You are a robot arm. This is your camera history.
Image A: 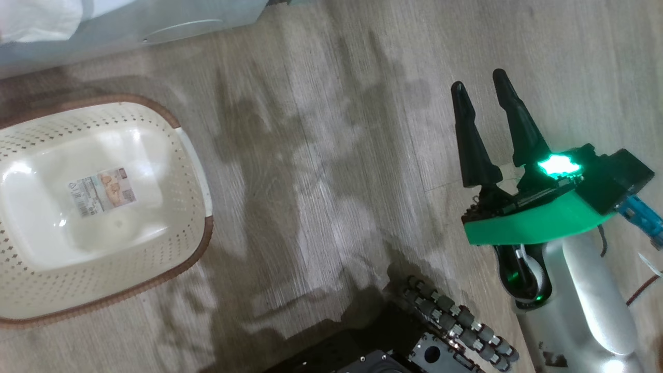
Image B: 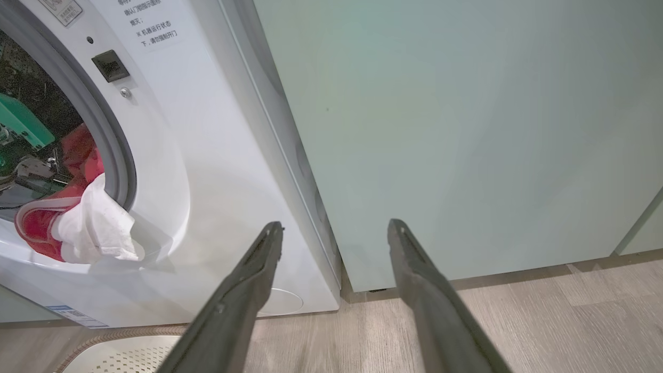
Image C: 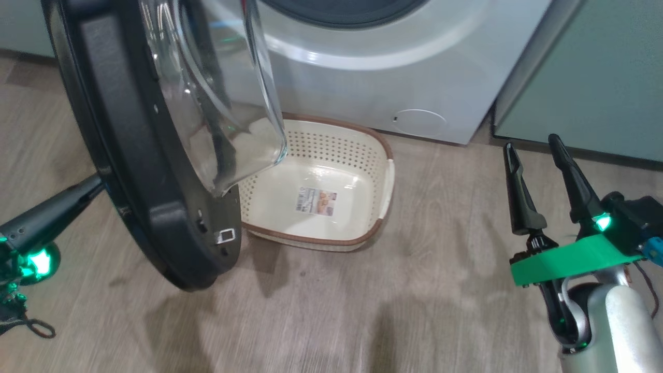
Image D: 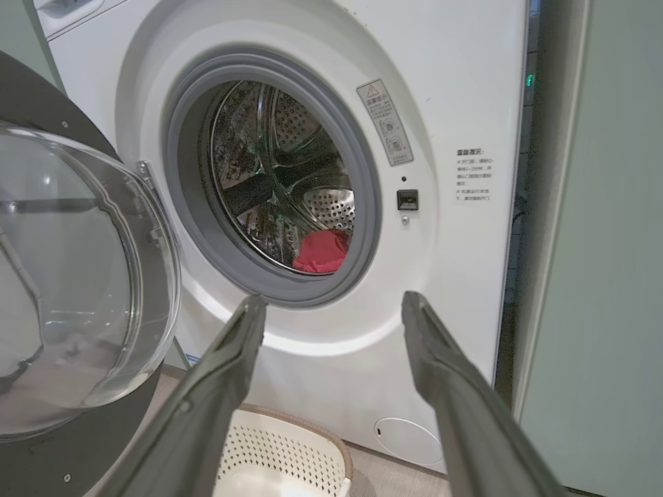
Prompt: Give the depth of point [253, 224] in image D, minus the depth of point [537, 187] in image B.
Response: 44 centimeters.

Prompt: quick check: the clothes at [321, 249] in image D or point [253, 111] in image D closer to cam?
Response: The clothes at [321, 249] in image D.

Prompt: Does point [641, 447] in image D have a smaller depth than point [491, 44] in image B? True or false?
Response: False.

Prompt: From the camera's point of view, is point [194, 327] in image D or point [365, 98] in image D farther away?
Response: Point [194, 327] in image D.

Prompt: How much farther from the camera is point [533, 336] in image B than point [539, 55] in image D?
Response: 14 centimeters.

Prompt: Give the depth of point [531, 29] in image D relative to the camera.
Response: 25 centimeters.

